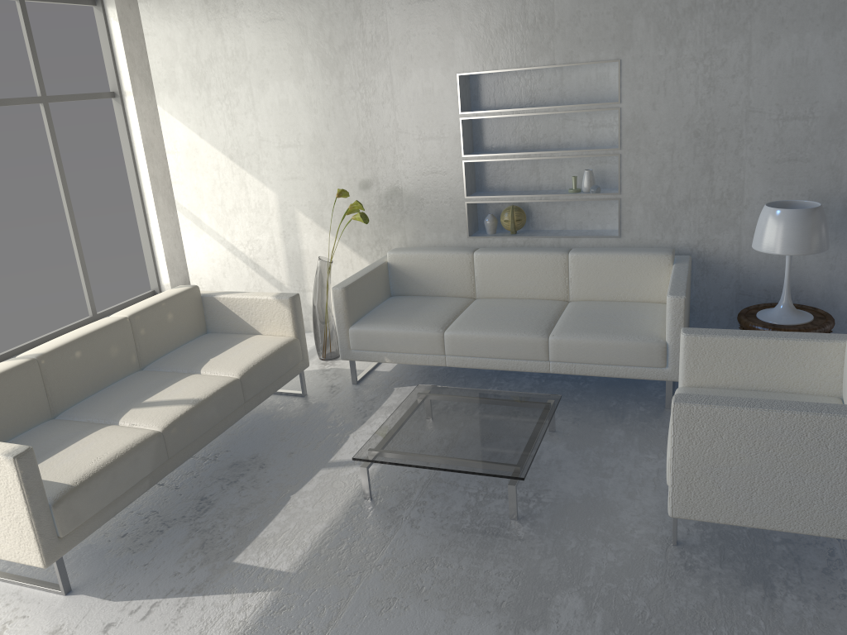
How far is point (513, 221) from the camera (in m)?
4.526
